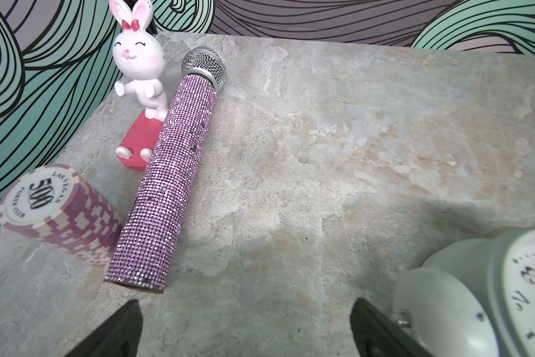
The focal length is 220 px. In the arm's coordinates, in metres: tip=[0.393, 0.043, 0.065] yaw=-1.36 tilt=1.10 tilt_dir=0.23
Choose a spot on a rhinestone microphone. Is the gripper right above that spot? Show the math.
Rhinestone microphone: at (168, 178)
Spot straight below the gripper: (249, 319)
Offset right in the picture ≈ -0.062 m
Offset up in the picture ≈ 0.086 m
Picture right, in the arm's axes = (cos(yaw), sin(yaw)) = (cos(-1.36), sin(-1.36)) = (0.209, -0.978)
Picture up, in the arm's axes = (-sin(yaw), cos(yaw)) = (0.978, 0.209)
Move = offset right × picture right + offset up × picture up = -0.062 × (0.209, -0.978) + 0.086 × (0.978, 0.209) = (0.071, 0.079) m
New position = tip + move = (0.393, 0.043) + (0.071, 0.079) = (0.464, 0.122) m
Length of the move = √(0.071² + 0.079²) = 0.106 m
Lined up (within 0.02 m)? 0.106 ≥ 0.02, so no
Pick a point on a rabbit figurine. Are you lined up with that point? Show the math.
Rabbit figurine: at (138, 60)
Spot straight below the gripper: (249, 319)
Offset right in the picture ≈ -0.093 m
Offset up in the picture ≈ 0.173 m
Picture right, in the arm's axes = (cos(yaw), sin(yaw)) = (cos(-1.36), sin(-1.36)) = (0.209, -0.978)
Picture up, in the arm's axes = (-sin(yaw), cos(yaw)) = (0.978, 0.209)
Move = offset right × picture right + offset up × picture up = -0.093 × (0.209, -0.978) + 0.173 × (0.978, 0.209) = (0.150, 0.127) m
New position = tip + move = (0.393, 0.043) + (0.150, 0.127) = (0.543, 0.170) m
Length of the move = √(0.150² + 0.127²) = 0.197 m
Lined up (within 0.02 m)? 0.197 ≥ 0.02, so no
